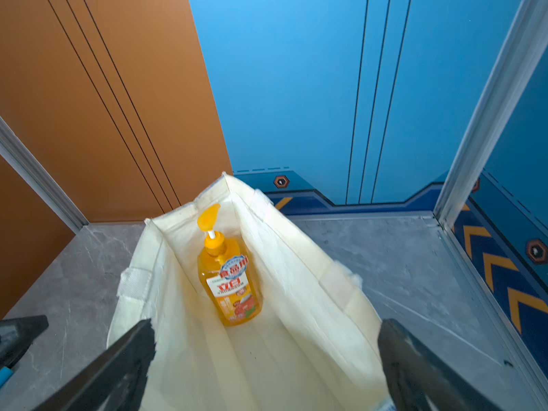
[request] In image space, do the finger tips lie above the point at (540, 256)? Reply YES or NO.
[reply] NO.
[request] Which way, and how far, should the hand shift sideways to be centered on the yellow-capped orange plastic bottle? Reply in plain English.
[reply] From here, 2.7 inches left.
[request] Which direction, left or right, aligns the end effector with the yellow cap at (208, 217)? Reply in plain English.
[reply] The answer is left.
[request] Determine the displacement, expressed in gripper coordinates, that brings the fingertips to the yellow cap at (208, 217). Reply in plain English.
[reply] It's 3.7 inches left, 3.8 inches down and 9.9 inches forward in the gripper's frame.
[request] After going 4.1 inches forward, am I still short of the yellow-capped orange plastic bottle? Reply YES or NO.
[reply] YES
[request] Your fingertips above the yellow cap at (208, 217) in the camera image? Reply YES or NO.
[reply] NO.
